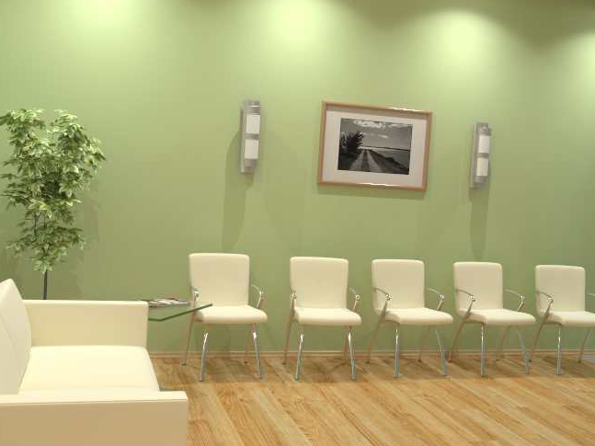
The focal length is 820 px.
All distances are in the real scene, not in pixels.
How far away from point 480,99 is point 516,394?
264cm

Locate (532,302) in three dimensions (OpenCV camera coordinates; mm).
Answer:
(2206, 741, 7491)

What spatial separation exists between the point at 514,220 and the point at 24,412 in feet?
17.7

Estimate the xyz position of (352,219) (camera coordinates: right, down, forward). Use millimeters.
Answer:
(475, -31, 6984)

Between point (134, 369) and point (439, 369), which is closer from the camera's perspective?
point (134, 369)

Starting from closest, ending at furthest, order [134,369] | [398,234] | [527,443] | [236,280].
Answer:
1. [134,369]
2. [527,443]
3. [236,280]
4. [398,234]

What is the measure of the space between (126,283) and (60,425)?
3699 mm

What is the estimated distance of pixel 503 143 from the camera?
7278 mm

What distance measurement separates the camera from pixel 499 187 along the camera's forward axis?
7.31 meters

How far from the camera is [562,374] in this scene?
22.3 ft

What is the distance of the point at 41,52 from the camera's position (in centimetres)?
628

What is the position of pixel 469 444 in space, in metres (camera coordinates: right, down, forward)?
(1.05, 1.35, 4.89)

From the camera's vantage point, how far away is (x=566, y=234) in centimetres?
752

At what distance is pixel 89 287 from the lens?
21.3 ft

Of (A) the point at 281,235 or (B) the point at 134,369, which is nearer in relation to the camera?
(B) the point at 134,369

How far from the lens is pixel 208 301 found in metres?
6.48

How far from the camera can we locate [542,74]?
7.32 metres

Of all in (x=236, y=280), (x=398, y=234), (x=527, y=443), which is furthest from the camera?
(x=398, y=234)

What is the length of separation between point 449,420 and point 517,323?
5.24ft

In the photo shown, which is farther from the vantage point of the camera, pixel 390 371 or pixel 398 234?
pixel 398 234

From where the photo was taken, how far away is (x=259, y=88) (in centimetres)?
670

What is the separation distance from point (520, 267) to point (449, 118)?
5.09ft

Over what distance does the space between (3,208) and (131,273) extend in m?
1.06
